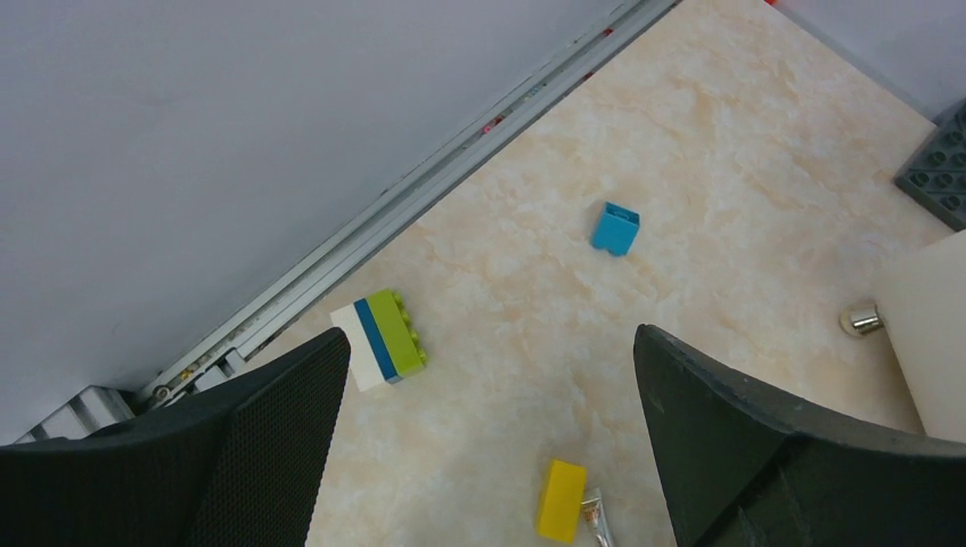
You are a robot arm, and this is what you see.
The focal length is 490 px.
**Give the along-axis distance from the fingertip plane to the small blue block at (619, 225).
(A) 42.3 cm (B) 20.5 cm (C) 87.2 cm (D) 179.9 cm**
B

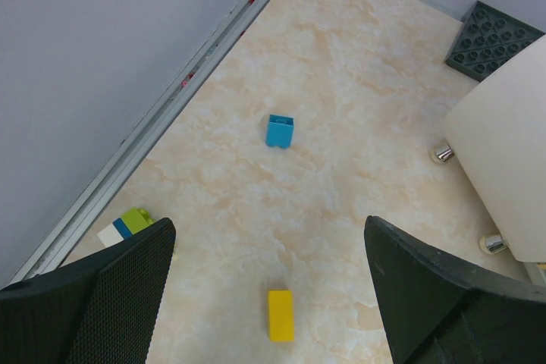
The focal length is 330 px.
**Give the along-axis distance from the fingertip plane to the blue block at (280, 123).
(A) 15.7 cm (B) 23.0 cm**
B

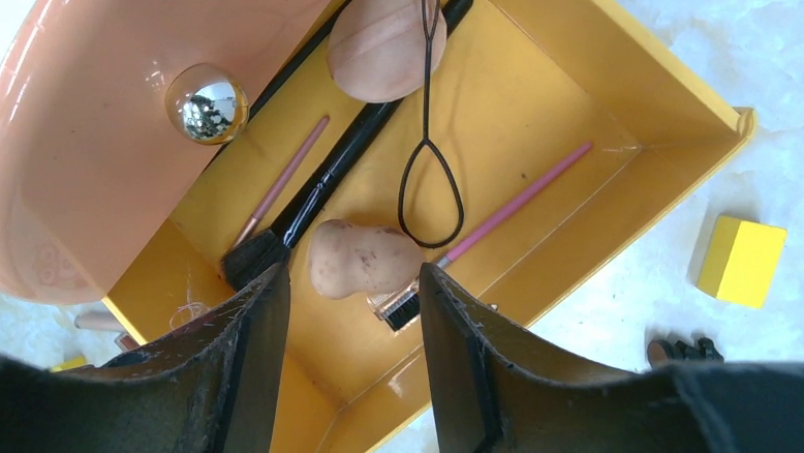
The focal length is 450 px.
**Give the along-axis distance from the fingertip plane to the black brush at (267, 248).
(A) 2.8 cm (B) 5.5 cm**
B

